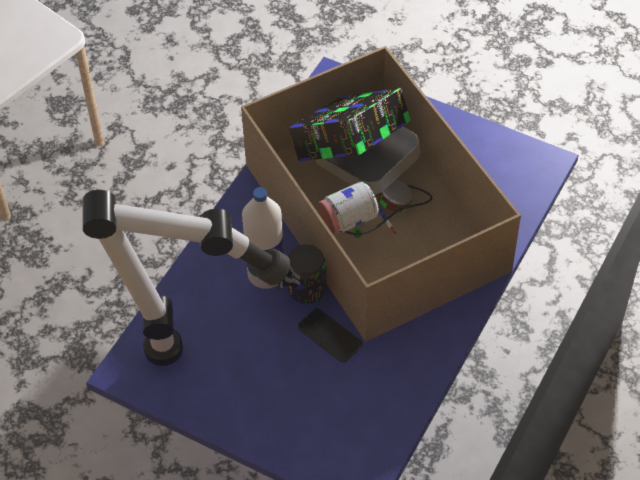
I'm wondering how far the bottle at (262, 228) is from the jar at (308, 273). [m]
Around 0.16 metres.
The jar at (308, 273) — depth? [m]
Depth: 3.37 metres.
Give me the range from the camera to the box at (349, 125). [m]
It's roughly 3.42 metres from the lens.
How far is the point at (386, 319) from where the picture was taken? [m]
Maybe 3.37 metres.
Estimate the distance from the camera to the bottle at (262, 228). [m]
Roughly 3.30 metres.
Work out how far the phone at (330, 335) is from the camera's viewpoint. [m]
The depth is 3.40 metres.
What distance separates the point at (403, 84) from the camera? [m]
The depth is 3.63 metres.
